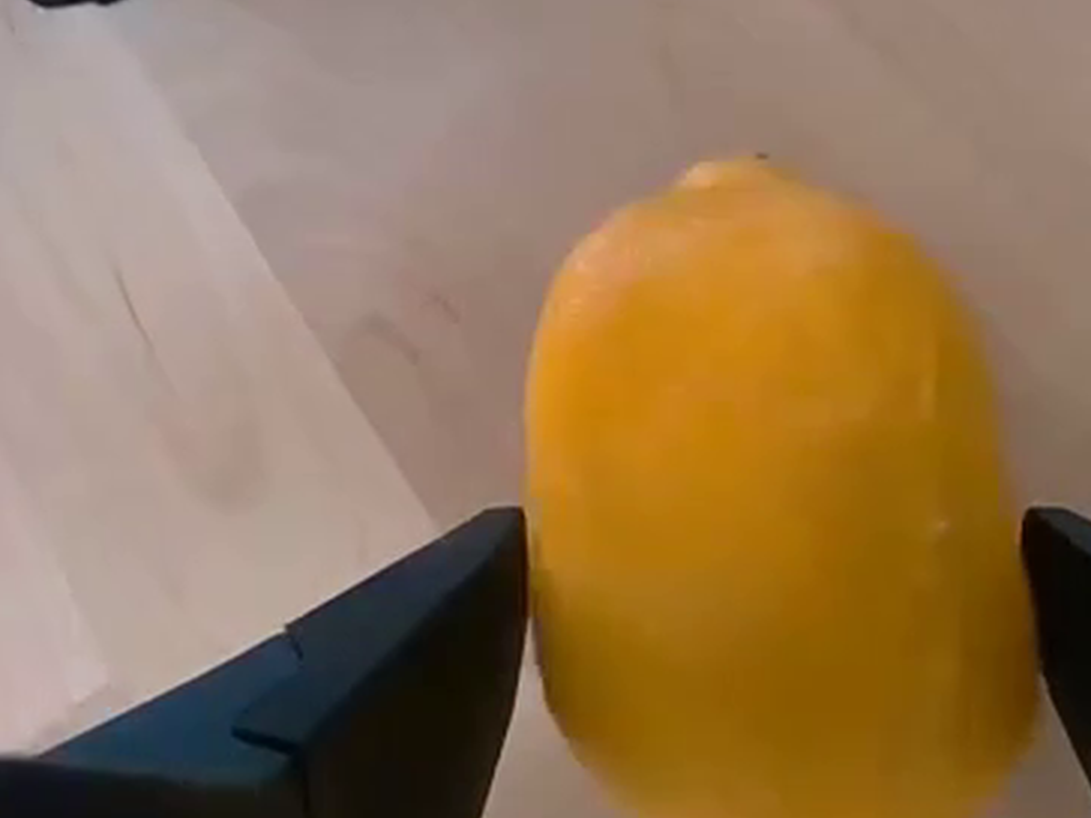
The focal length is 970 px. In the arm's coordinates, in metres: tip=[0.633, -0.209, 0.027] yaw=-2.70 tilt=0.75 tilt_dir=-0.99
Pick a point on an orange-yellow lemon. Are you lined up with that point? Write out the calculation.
Orange-yellow lemon: at (774, 540)
Where the gripper would land if lowered straight down: (784, 568)
Gap right in the image ≈ 0.001 m
Gap up in the image ≈ -0.004 m
Image right, in the arm's axes = (cos(yaw), sin(yaw)) = (cos(-2.70), sin(-2.70)) = (-0.904, -0.427)
Image up, in the arm's axes = (-sin(yaw), cos(yaw)) = (0.427, -0.904)
Move = gap right * image right + gap up * image up = 0.001 * (-0.904, -0.427) + (-0.004) * (0.427, -0.904) = (-0.003, 0.003) m
Target = tip + move = (0.633, -0.209) + (-0.003, 0.003) = (0.630, -0.206) m
Distance to move = sqrt((-0.003)^2 + 0.003^2) = 0.004 m
Lined up (within 0.02 m)? 0.004 < 0.02, so yes
